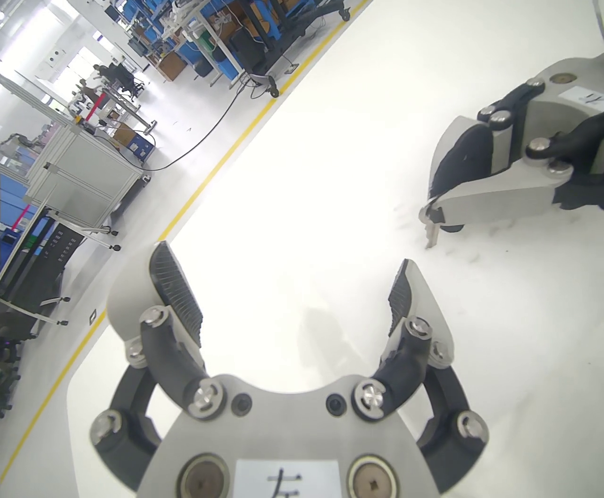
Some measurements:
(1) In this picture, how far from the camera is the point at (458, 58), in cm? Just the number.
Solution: 24.7
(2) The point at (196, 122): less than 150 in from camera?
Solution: yes
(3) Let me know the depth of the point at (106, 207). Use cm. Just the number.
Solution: 262.6
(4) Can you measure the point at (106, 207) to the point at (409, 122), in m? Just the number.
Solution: 3.388
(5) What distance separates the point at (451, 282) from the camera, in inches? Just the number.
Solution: 6.7
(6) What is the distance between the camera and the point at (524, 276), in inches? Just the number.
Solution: 5.9
